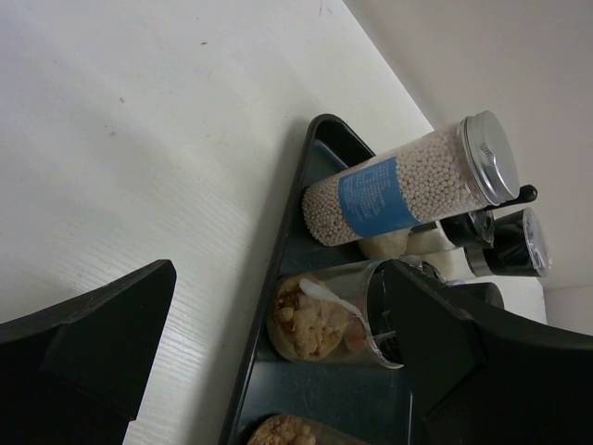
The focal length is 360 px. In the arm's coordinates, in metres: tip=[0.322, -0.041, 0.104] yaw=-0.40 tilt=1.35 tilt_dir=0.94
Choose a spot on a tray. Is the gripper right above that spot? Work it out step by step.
Tray: pixel (365, 402)
Going straight down, the gripper lands at: (171, 297)
Gap right in the image ≈ 0.187 m
Gap up in the image ≈ -0.067 m
Image right, in the arm's axes = (cos(yaw), sin(yaw)) = (cos(-0.40), sin(-0.40)) = (0.921, -0.389)
Image up, in the arm's axes = (-sin(yaw), cos(yaw)) = (0.389, 0.921)
Move = gap right · image right + gap up · image up = 0.187 · (0.921, -0.389) + (-0.067) · (0.389, 0.921) = (0.146, -0.134) m
Goal = tip + move = (0.322, -0.041) + (0.146, -0.134) = (0.468, -0.175) m
Distance to move = √(0.146² + (-0.134)²) = 0.198 m
Lined up (within 0.02 m)? 0.198 ≥ 0.02, so no
